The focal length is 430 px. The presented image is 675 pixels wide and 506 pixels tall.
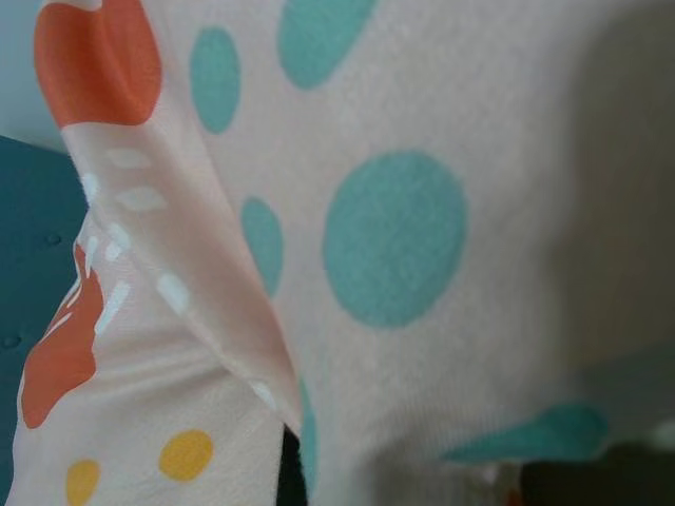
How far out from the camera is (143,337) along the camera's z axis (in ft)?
0.36

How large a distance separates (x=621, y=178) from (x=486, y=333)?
0.03m

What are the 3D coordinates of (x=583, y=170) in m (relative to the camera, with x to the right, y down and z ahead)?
(0.038, -0.012, 0.065)

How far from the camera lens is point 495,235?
70 mm

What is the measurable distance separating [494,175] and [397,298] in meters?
0.03

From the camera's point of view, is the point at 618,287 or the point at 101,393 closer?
the point at 618,287

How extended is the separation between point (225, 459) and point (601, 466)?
0.241 ft

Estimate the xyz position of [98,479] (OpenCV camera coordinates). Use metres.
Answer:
(-0.056, 0.054, 0.099)

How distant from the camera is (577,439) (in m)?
0.06

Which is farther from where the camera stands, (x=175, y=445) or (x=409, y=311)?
(x=175, y=445)

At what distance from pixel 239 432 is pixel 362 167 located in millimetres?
69

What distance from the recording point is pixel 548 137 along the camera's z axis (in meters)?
0.06

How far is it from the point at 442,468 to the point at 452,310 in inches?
0.97

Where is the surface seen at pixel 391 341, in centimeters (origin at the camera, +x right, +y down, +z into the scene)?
(1.0, 1.7, 7.5)

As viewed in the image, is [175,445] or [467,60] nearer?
[467,60]

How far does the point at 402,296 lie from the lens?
0.07 metres

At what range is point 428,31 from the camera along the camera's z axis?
2.46 inches

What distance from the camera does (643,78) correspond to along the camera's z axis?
59 mm

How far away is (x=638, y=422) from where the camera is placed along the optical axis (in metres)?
0.06

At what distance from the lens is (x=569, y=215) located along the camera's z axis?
0.07 meters

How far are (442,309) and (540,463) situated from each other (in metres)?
0.03
